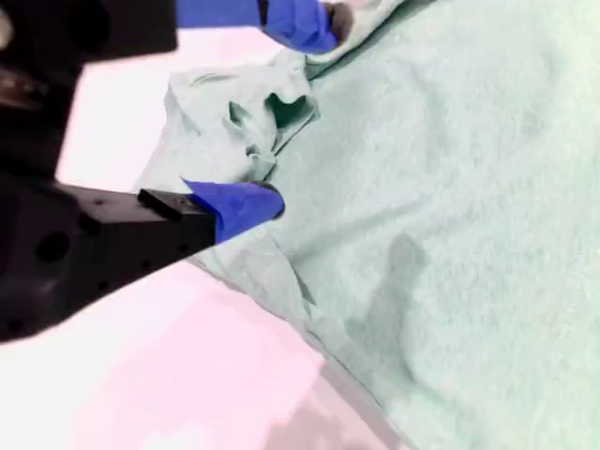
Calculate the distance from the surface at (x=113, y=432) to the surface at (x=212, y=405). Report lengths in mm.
77 mm

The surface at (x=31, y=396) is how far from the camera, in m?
0.295 m

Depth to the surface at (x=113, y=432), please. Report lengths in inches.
8.9 in

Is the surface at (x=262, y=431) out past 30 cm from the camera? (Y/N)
N

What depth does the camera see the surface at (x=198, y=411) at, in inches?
7.7 in

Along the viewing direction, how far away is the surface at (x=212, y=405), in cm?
19.3 cm

